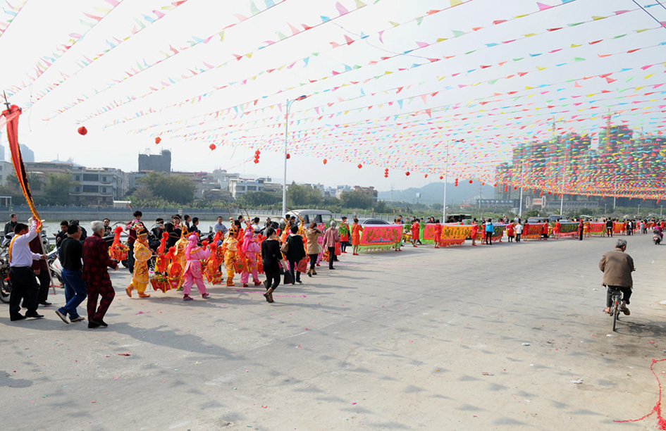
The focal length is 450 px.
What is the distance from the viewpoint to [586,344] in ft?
21.3

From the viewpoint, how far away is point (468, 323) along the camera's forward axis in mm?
7516

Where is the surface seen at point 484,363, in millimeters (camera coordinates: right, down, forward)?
(1891, 1843, 5594)

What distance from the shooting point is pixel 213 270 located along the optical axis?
34.7 ft

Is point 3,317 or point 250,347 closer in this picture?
point 250,347

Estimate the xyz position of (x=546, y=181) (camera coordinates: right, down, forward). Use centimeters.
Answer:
(2009, -322, 4216)

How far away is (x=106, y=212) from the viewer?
44.0 metres

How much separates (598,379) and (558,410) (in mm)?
1177

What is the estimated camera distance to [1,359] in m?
5.51

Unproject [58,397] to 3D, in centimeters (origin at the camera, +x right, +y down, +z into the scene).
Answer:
(-271, 180, 443)

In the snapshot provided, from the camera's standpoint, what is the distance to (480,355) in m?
5.86

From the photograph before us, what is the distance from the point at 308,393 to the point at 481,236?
24672 millimetres

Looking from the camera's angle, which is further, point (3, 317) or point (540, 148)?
point (540, 148)

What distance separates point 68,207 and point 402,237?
121ft

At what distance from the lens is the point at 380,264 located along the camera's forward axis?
15570 mm

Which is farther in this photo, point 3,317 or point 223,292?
point 223,292

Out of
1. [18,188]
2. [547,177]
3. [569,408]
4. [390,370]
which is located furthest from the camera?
[18,188]

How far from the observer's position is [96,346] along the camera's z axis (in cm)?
604

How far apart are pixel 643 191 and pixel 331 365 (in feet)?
202

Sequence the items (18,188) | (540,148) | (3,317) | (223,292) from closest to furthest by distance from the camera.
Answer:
(3,317) < (223,292) < (540,148) < (18,188)

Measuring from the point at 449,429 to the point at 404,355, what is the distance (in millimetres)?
1951

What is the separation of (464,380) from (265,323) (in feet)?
11.4

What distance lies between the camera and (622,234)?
44344mm
